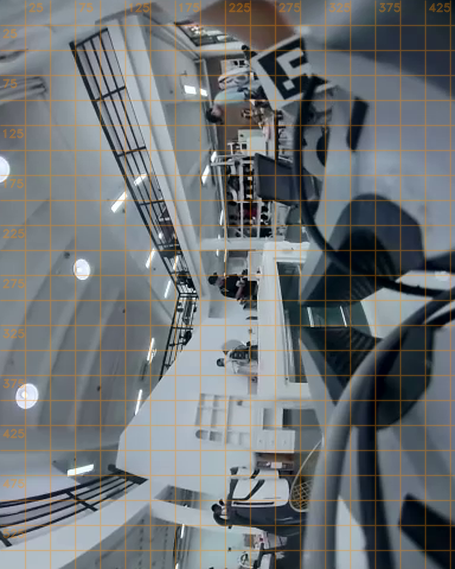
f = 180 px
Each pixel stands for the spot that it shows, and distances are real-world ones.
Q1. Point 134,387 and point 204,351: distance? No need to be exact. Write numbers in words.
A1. Four hundred eighty-eight centimetres.

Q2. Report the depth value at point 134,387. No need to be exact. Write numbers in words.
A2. Six hundred twelve centimetres.

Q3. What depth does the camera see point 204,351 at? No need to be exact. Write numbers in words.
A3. Three hundred ninety-two centimetres.

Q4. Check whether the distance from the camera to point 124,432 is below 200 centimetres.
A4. No.

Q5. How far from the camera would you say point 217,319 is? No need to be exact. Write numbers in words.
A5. Four hundred fifty centimetres.

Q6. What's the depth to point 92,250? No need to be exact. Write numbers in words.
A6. Four hundred seventy-two centimetres.

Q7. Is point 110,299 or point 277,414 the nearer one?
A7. Point 277,414.

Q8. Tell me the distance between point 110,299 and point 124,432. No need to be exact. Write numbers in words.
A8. Four hundred thirty-nine centimetres.

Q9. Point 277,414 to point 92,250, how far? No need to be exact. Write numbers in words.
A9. Six hundred sixty-two centimetres.

